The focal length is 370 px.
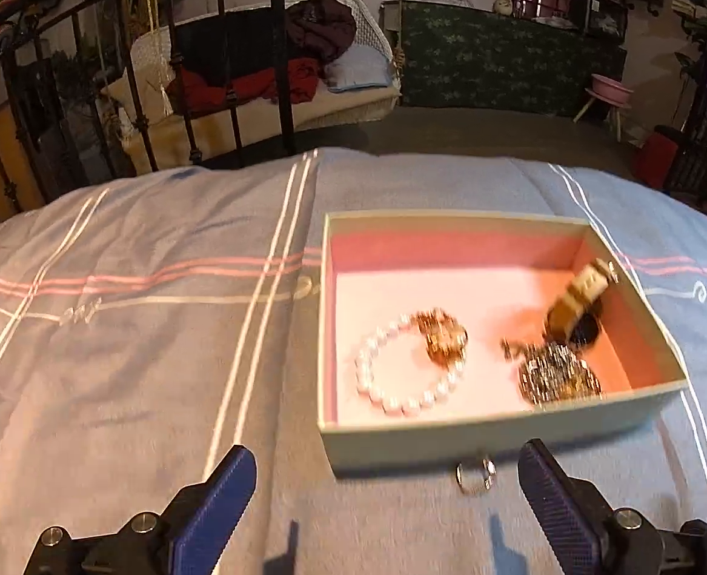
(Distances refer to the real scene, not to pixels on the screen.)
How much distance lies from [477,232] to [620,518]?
8.59 inches

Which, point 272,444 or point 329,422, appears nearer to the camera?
point 329,422

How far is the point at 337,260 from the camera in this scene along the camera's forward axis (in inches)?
10.50

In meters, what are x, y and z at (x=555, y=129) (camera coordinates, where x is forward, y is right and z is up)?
(2.058, 1.288, 1.104)

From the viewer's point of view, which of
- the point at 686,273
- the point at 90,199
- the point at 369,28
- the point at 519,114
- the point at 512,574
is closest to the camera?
the point at 512,574

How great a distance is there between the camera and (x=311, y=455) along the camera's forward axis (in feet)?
0.580

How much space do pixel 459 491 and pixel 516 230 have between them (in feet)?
0.599

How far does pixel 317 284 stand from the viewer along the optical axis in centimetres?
27.6

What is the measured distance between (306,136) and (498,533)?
1933 millimetres

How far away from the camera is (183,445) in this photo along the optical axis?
18.9 cm

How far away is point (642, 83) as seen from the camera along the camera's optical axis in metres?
1.957

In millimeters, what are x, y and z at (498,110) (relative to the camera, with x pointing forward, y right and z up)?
(2268, 971, 1282)

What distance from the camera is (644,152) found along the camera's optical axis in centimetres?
151.7

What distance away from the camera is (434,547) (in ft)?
0.441

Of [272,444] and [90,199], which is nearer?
[272,444]

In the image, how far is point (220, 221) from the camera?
0.358 m

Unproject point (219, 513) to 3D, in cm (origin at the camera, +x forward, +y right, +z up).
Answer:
(7.8, -3.6, -5.6)

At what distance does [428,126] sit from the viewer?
1947 millimetres

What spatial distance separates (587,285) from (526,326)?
0.056 metres

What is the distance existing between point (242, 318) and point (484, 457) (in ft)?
0.617

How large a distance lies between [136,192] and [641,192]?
26.29 inches

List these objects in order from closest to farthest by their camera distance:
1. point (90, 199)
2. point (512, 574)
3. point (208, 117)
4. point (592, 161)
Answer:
1. point (512, 574)
2. point (90, 199)
3. point (208, 117)
4. point (592, 161)

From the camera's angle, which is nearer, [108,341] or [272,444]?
[272,444]
